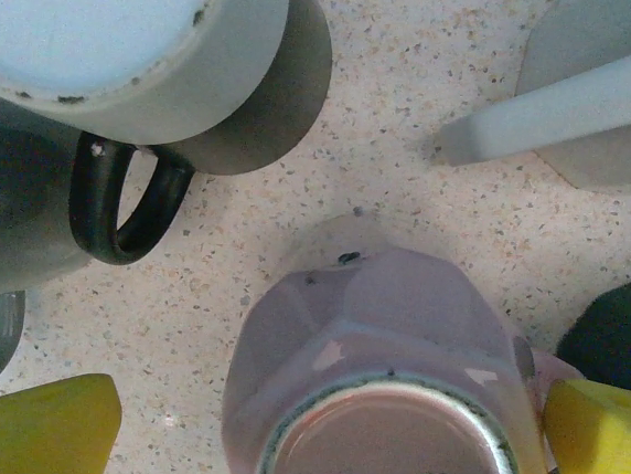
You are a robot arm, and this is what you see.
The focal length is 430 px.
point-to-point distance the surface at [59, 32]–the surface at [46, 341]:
0.168 m
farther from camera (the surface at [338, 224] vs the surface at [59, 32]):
the surface at [338, 224]
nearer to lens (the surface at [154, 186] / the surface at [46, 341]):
the surface at [154, 186]
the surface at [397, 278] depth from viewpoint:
0.090 m
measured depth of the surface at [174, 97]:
0.089 m
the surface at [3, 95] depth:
0.082 m
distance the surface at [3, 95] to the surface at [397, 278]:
0.084 m
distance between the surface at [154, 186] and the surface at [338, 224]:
0.071 m
